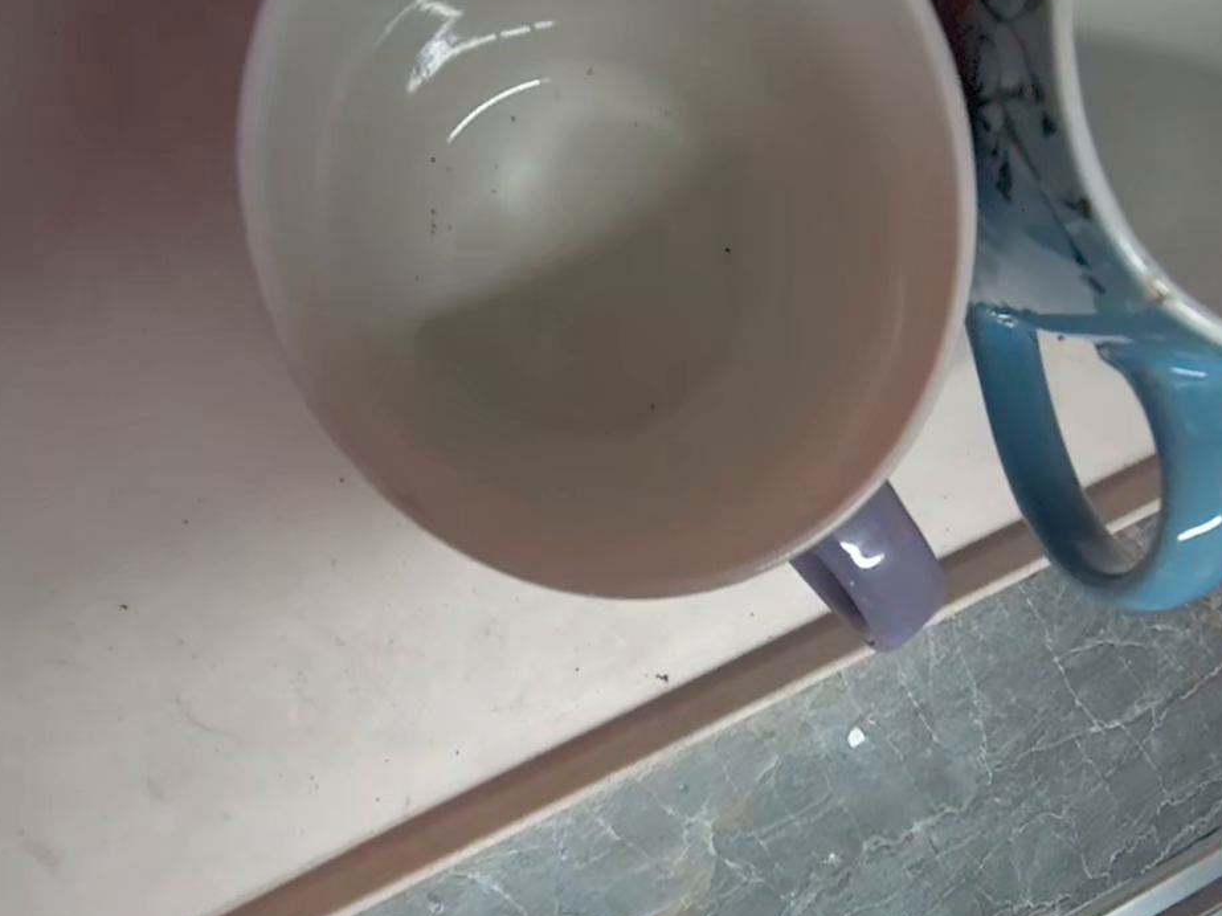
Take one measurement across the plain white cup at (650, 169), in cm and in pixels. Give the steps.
True size ≈ 8.5 cm
Endpoints: (267, 297), (952, 69)
Apparent size = √((952 − 267)² + (297 − 69)²) = 722 px
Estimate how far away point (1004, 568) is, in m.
0.219
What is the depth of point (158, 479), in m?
0.174
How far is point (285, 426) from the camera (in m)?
0.178
